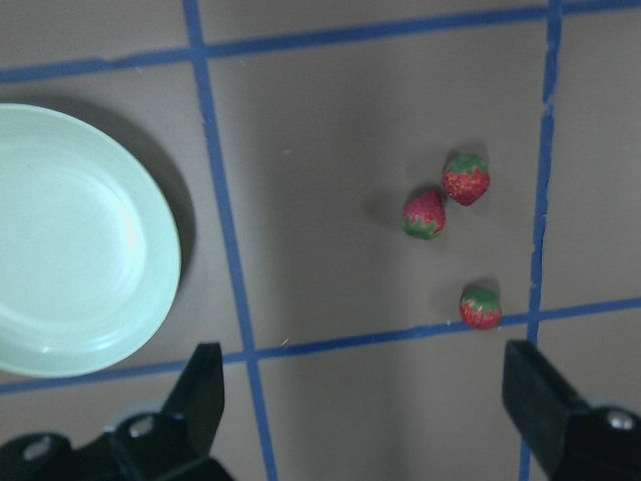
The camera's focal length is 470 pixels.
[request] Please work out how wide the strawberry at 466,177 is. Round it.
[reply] 3 centimeters
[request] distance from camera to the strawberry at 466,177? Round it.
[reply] 32 centimeters
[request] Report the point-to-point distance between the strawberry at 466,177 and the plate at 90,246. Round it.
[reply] 27 centimeters
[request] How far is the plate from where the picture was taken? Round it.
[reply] 34 centimeters
